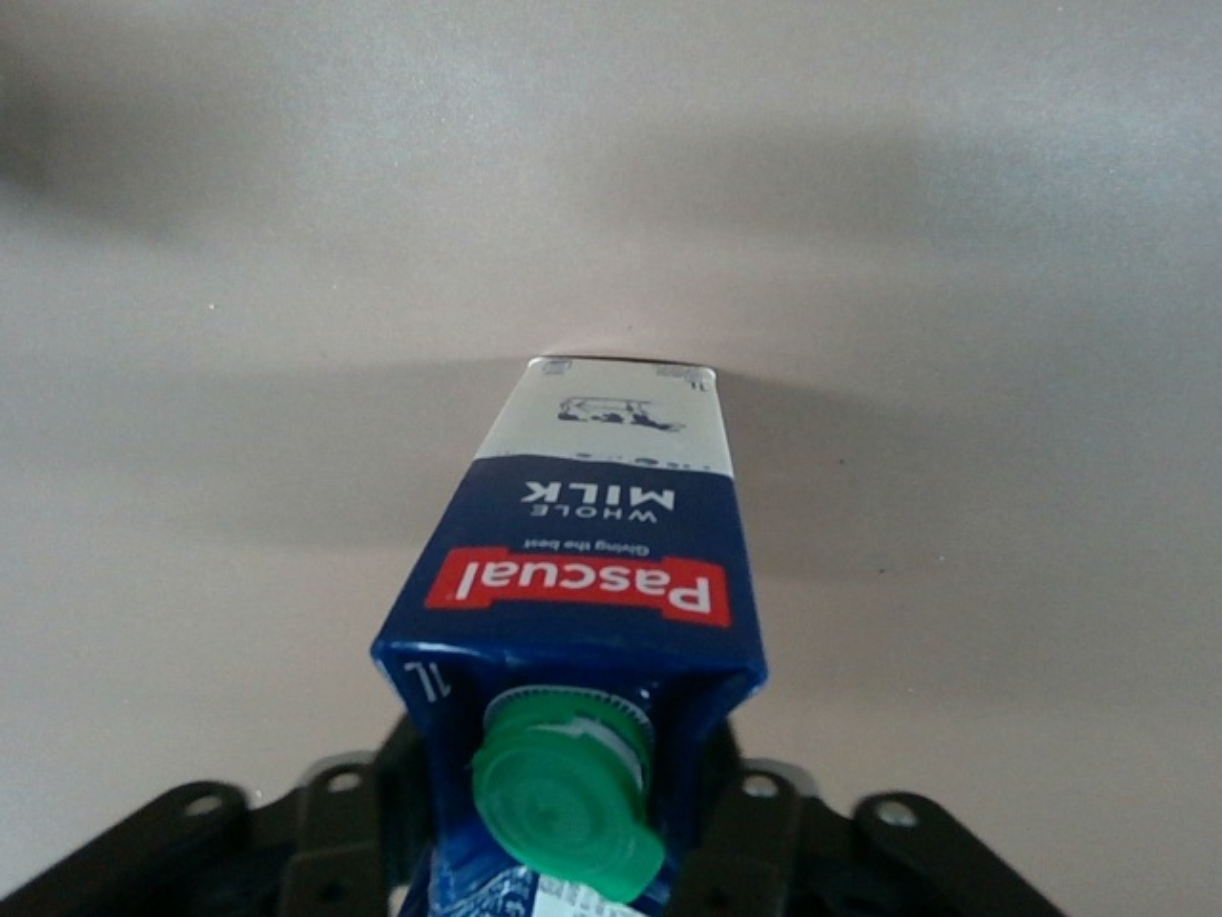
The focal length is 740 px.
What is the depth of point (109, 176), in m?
0.270
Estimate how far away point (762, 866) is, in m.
0.090
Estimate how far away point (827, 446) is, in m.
0.304
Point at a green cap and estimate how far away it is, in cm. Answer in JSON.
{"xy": [562, 763], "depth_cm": 11.4}
